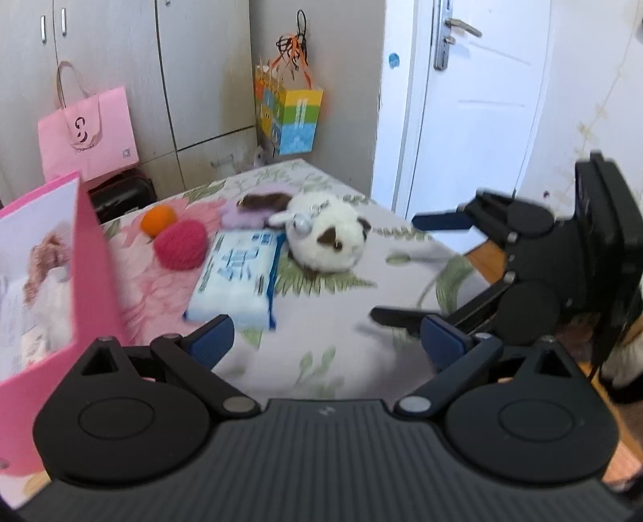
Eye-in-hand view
Q1. Say how far the surface at (554, 275) is from the surface at (457, 317). [centimetres] Roughly is fine. Write numbers in words.
A1. Seven centimetres

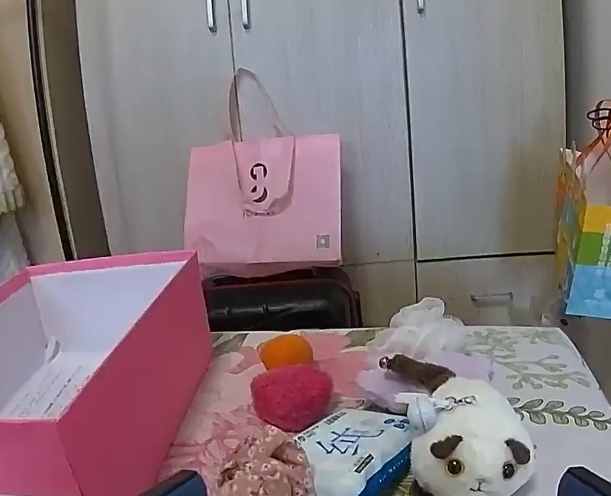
Q2. Say how far the surface at (255, 364) is from the surface at (69, 88). [centimetres] Roughly is fine. Write numbers in words.
A2. One hundred eleven centimetres

